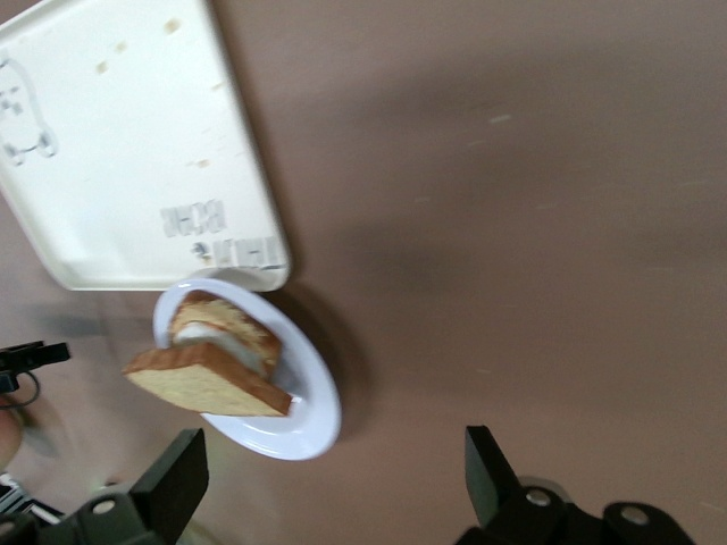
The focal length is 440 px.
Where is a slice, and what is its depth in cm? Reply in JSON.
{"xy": [198, 377], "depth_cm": 39.0}
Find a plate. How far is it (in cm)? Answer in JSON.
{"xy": [299, 436], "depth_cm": 45.9}
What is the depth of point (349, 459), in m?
0.480
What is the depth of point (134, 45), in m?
0.347
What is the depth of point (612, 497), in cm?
34.9
